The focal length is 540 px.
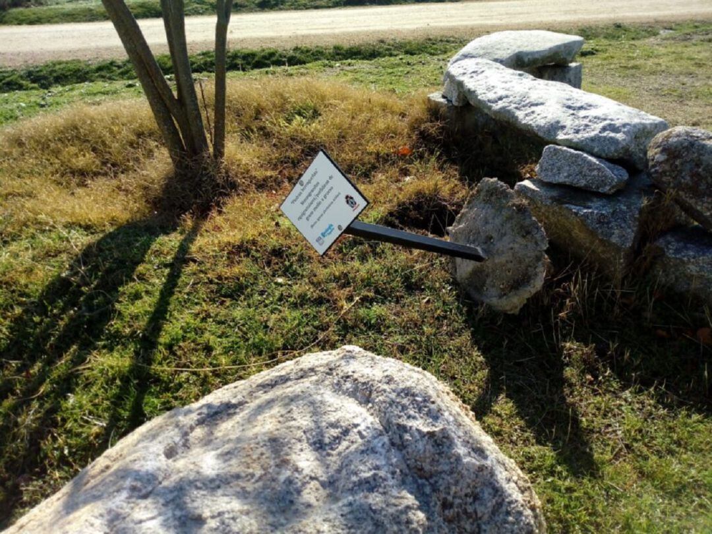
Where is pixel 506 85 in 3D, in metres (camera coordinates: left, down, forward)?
(-1.40, -1.69, 5.02)

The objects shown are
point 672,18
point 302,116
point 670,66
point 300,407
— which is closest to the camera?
point 300,407

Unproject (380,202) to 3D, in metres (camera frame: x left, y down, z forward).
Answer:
(-0.21, -0.56, 4.70)

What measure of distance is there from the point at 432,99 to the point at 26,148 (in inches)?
171

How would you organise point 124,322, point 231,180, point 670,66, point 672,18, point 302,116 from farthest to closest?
point 672,18 → point 670,66 → point 302,116 → point 231,180 → point 124,322

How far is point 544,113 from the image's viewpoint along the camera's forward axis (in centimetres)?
445

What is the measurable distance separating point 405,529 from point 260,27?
39.7ft

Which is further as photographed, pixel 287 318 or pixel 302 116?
pixel 302 116

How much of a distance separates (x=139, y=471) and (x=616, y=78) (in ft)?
28.2

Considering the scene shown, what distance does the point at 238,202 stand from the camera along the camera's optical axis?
4.75 metres

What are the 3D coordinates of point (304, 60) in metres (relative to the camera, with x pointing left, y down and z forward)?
(0.88, -3.50, 9.16)

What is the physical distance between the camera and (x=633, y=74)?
8.27 m

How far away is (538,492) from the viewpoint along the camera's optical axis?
2.70 meters

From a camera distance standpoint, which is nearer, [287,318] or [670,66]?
[287,318]

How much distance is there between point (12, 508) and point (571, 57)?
21.2 feet

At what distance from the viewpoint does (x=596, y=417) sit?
121 inches

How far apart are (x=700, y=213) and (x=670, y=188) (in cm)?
24

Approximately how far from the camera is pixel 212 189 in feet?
16.2

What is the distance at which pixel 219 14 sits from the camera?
191 inches

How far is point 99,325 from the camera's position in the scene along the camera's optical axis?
3496 mm

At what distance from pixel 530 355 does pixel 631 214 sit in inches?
48.8

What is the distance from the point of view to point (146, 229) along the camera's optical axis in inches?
176
